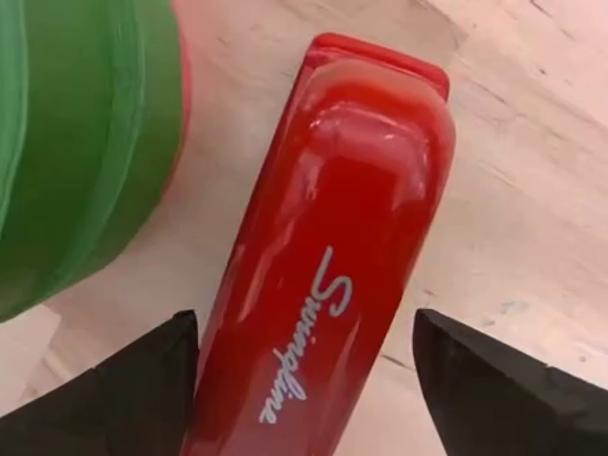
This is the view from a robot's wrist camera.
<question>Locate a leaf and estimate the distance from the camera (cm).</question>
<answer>Can't see any leaf</answer>
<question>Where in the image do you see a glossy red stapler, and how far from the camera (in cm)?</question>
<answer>(312, 277), 7.6 centimeters</answer>
